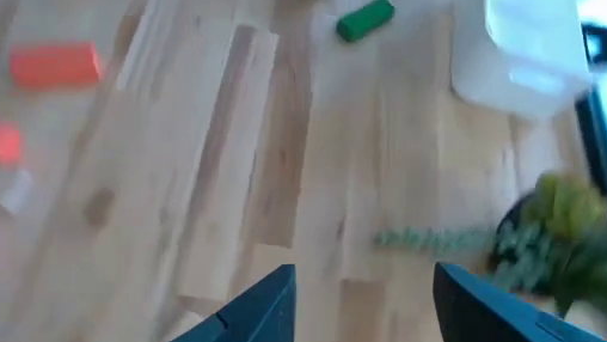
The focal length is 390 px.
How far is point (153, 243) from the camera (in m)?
0.302
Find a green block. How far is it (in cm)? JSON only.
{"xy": [355, 25], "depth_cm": 42.4}
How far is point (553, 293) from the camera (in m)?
0.301
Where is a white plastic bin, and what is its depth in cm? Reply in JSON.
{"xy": [520, 74], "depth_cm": 38.4}
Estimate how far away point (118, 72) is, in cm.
34.9
